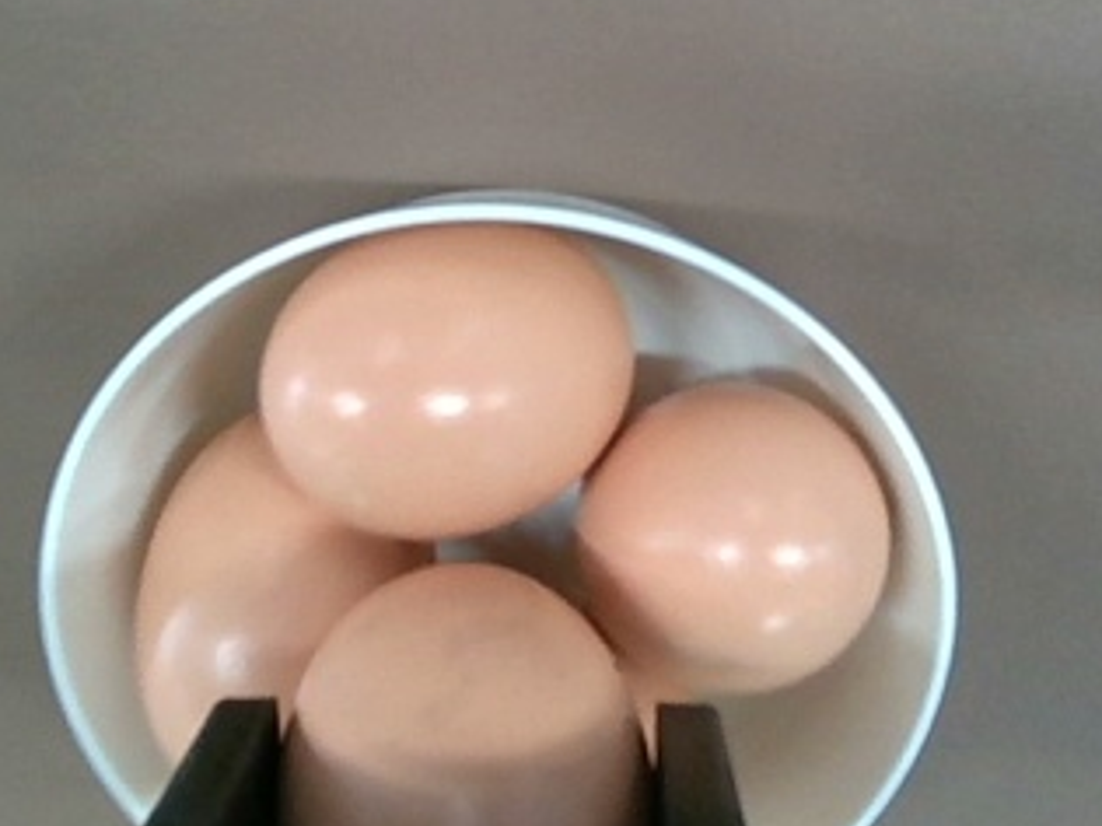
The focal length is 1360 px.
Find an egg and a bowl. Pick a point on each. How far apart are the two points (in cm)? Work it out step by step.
Egg: pixel (449, 365), depth: about 16.9 cm
Bowl: pixel (827, 743), depth: about 19.4 cm
Offset in the image plane: about 7.6 cm
Depth offset = 19.4 - 16.9 = 2.5 cm
Distance = sqrt(offset in the image plane^2 + depth offset^2) = sqrt(7.6^2 + 2.5^2) = 8.0 cm
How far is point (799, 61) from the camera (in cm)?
19.6
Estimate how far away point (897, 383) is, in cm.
21.3
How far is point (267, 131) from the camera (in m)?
0.200
